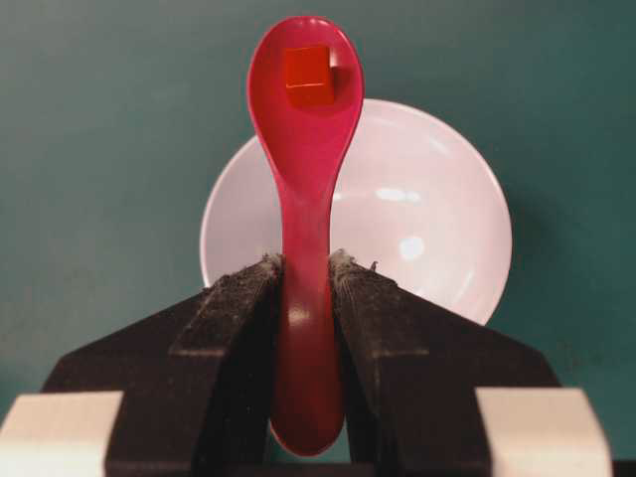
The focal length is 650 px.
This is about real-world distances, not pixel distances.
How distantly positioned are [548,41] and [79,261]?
0.33m

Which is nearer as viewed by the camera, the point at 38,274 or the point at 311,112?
the point at 311,112

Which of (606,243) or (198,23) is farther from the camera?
(198,23)

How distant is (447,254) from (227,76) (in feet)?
0.65

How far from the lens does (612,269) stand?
14.40 inches

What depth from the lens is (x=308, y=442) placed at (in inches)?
5.96

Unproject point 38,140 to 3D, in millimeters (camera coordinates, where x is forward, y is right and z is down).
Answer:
(437, -187, -72)

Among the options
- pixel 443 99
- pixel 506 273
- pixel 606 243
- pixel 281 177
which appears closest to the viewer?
pixel 281 177

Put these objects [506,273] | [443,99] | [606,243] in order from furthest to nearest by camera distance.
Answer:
[443,99] → [606,243] → [506,273]

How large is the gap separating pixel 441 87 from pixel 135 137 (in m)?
0.20

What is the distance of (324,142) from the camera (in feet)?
0.55

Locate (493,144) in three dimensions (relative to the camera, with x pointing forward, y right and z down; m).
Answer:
(0.401, 0.111, -0.064)

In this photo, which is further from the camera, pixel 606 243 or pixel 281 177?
pixel 606 243

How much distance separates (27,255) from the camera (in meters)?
0.41

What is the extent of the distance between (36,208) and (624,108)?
378 mm

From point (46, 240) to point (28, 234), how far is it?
0.045ft

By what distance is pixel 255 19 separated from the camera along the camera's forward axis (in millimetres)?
454

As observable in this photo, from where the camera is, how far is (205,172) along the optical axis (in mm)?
415

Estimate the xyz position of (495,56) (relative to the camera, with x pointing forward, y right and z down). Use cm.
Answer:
(42.3, 11.9, -12.5)

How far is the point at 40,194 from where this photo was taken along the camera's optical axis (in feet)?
1.38

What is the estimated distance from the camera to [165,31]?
45.9cm

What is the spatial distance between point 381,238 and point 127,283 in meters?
0.16

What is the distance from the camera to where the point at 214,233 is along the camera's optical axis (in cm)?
33.1
